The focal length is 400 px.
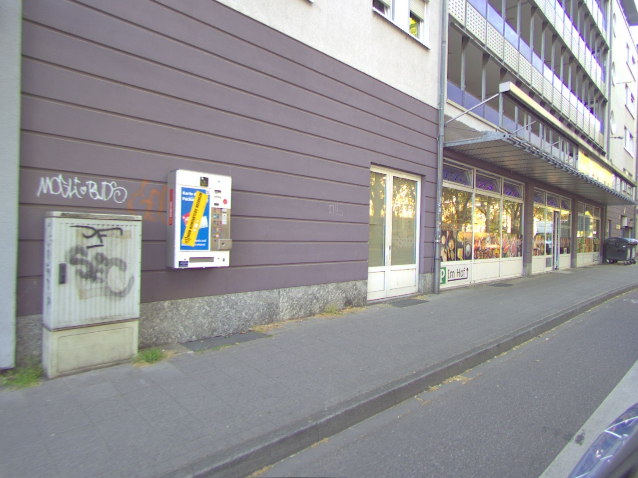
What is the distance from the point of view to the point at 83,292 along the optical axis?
3418 millimetres

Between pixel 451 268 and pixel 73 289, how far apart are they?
8.16m

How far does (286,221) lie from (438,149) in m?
4.66

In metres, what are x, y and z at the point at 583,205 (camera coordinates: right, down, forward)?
(12.83, -1.57, 19.88)

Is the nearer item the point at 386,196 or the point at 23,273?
the point at 23,273

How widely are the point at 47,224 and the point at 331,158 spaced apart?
401cm

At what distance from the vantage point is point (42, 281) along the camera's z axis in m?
3.44

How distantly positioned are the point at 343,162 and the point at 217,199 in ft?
8.66

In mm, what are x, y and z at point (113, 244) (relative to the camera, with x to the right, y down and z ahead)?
(-1919, 53, 3600)

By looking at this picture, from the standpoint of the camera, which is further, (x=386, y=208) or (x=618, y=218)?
(x=618, y=218)

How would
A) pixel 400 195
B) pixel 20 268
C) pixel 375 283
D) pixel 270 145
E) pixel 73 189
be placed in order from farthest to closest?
pixel 400 195, pixel 375 283, pixel 270 145, pixel 73 189, pixel 20 268

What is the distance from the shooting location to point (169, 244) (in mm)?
4332

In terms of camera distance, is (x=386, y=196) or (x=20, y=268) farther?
(x=386, y=196)

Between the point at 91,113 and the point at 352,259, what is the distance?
4309mm

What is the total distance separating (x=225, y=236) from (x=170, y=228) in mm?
615

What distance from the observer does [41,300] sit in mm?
3473

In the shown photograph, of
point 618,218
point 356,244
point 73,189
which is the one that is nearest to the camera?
point 73,189

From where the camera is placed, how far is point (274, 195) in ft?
17.7

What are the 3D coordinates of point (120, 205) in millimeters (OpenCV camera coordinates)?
(-2037, -329, 3954)

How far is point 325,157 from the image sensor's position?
615 cm

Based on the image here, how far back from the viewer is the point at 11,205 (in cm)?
322

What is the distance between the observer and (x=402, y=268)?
317 inches

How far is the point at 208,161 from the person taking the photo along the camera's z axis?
15.2 feet
